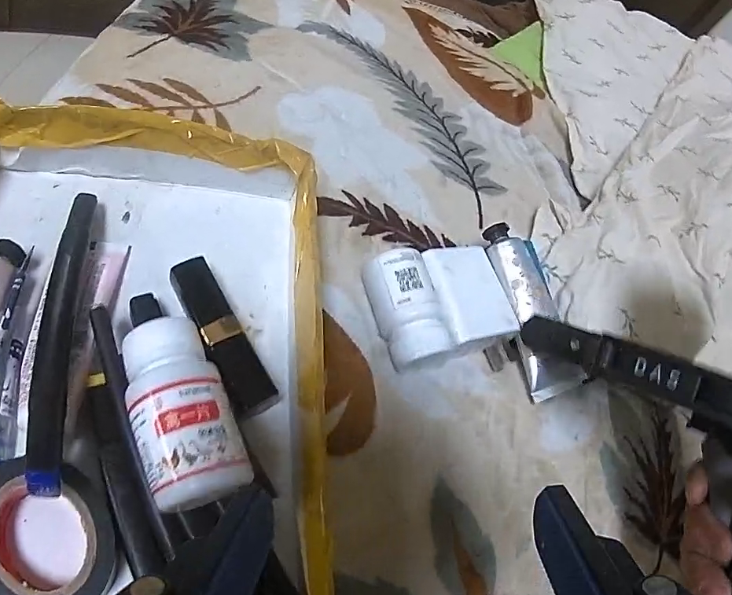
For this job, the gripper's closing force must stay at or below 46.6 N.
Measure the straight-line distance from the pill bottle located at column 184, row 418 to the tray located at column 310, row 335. Roughly 6.6 cm.
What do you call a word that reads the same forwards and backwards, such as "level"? A palindrome
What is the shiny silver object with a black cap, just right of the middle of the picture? It is a squeezable metallic tube.
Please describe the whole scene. A white open box edged with yellow tape sits on the left, holding a bottle, a roll of tape and several dark, slim items. To its right, a few small white items and a silver tube lie on a cream cloth with a leaf pattern. Dark gripper parts show along the bottom and right, and part of a hand is visible at the lower right.
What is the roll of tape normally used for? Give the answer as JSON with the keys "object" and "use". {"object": "roll of tape", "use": "sticking, sealing or wrapping things"}
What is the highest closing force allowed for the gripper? 46.6 N
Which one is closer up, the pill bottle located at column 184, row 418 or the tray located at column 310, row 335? The pill bottle.
